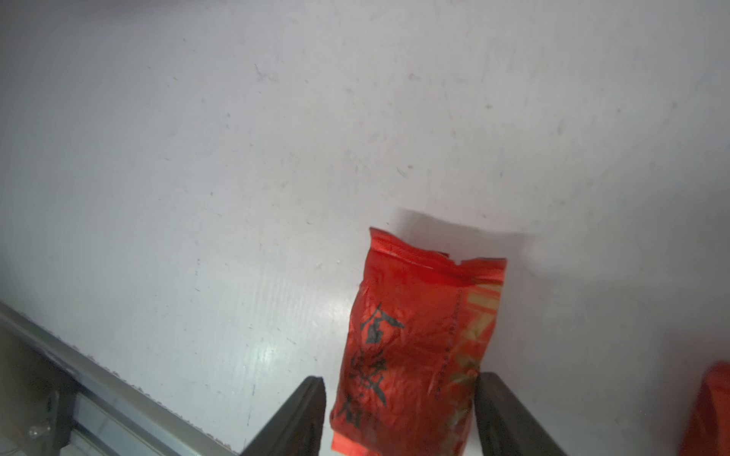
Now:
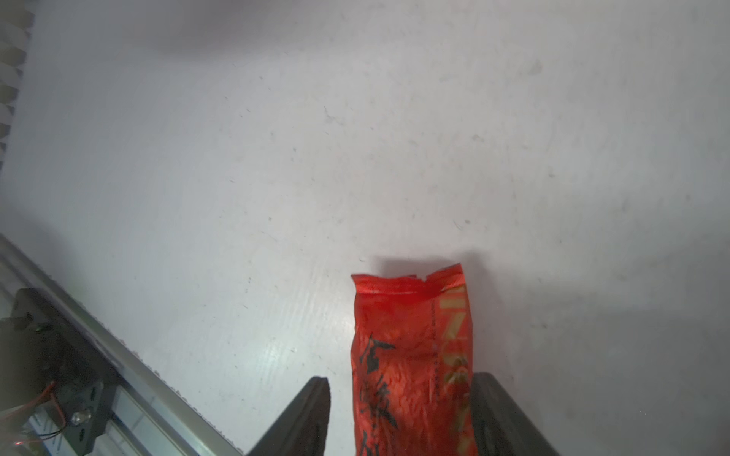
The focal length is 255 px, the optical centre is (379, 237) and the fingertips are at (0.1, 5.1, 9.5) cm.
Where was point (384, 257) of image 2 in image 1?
[331, 216]
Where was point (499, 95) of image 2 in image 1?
[431, 27]
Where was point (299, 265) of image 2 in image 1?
[247, 238]
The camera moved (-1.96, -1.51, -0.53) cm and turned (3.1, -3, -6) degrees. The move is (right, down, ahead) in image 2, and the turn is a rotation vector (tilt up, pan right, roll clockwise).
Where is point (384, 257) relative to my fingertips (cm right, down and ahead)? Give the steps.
Same point in image 1: (331, 216)
Lens distortion: small
Corrected for the turn = (331, 216) rotated by (-3.1, 3, 6) degrees = (347, 226)
Shift in x = 347 − 384 = -37 px
Pixels from centre = 347 − 379 = -32 px
Depth = (focal length × move right − pixels from centre × move ahead) / shift = (255 × (-1.96) − (-32) × (-0.53)) / (-37) = (-499.8 − 16.96) / (-37) = -516.76 / (-37) = 14.0 cm
Right of the camera = (x − centre x) × depth / focal length = (384 − 379) × 14.0 / 255 = 0.3 cm
Down from the camera = (y − centre y) × depth / focal length = (257 − 237) × 14.0 / 255 = 1.1 cm
Offset = (right, down, depth) − fingertips = (0.3, 1.1, 14.0) − (0.1, 5.1, 9.5) = (0.2, -4.0, 4.5) cm
Between the fingers? no
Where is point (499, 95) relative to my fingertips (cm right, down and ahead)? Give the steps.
Same point in image 1: (431, 27)
Lens distortion: small
Corrected for the turn = (431, 27) rotated by (-3.1, 3, 6) degrees = (463, 53)
Shift in y = 53 − 95 = -42 px
Pixels from centre = 53 − 237 = -184 px
Depth = (focal length × move down − pixels from centre × move ahead) / shift = (255 × (-1.51) − (-184) × (-0.53)) / (-42) = (-385.05 − 97.52) / (-42) = -482.57 / (-42) = 11.5 cm
Right of the camera ≈ 5.4 cm
Down from the camera ≈ -6.0 cm
Offset = (right, down, depth) − fingertips = (5.4, -6.0, 11.5) − (0.1, 5.1, 9.5) = (5.3, -11.1, 2.0) cm
Between the fingers? no
